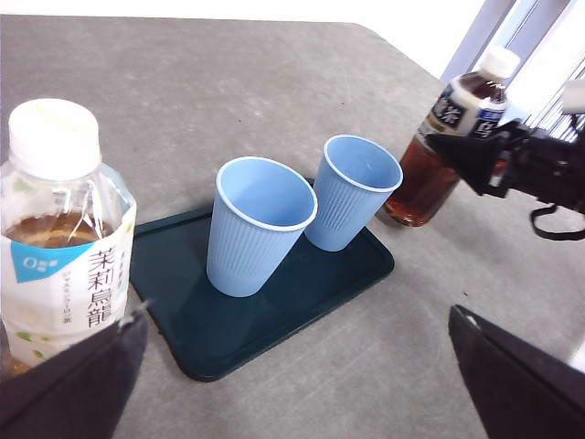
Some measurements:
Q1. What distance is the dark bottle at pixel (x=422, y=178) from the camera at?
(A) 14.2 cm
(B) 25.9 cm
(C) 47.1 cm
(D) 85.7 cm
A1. (C) 47.1 cm

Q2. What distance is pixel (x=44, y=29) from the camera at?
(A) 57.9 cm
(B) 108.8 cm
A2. (A) 57.9 cm

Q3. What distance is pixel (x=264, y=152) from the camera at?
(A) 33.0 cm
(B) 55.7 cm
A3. (B) 55.7 cm

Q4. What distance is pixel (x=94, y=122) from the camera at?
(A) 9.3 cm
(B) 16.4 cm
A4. (B) 16.4 cm

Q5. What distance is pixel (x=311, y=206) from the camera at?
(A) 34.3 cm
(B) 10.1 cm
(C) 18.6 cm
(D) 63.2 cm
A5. (A) 34.3 cm

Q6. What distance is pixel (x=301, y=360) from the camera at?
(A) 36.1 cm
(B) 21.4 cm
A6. (A) 36.1 cm

